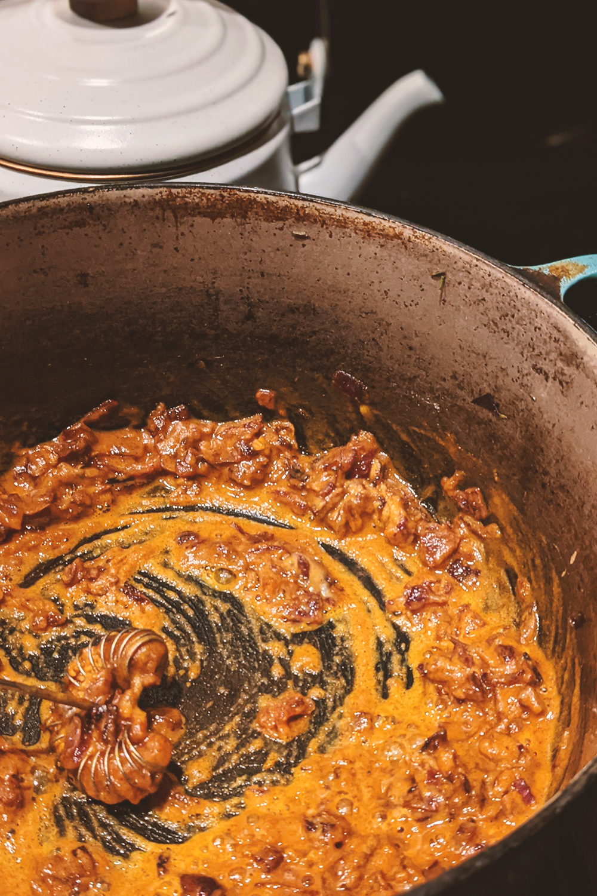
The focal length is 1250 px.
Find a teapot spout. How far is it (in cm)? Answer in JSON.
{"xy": [366, 139], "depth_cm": 62.7}
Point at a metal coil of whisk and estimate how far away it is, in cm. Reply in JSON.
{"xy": [116, 718], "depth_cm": 49.5}
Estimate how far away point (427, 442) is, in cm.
59.3
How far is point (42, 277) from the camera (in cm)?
55.8
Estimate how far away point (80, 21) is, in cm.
57.1
